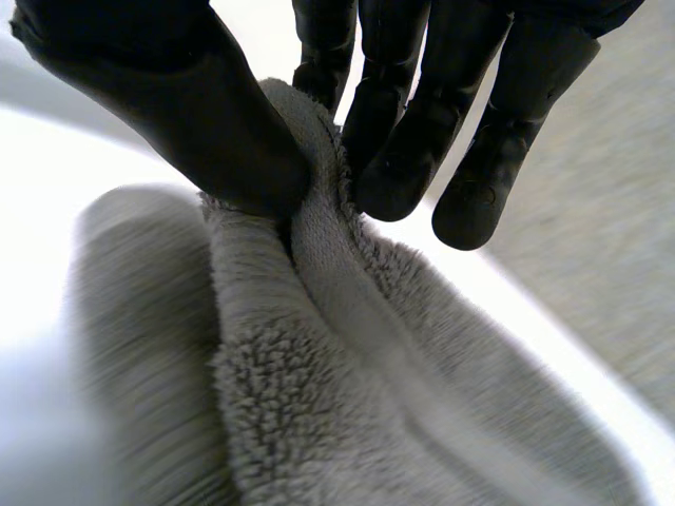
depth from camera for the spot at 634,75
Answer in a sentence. From where the picture was taken, the spot at 634,75 is about 563 mm away.
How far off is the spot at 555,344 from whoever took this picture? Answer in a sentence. The distance from the camera to the spot at 555,344 is 496 mm.
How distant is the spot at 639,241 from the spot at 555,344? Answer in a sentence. As the crow flies, the spot at 555,344 to the spot at 639,241 is 185 mm.
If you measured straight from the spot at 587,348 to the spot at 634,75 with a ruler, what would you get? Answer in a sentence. Measured point to point, the spot at 587,348 and the spot at 634,75 are 379 mm apart.
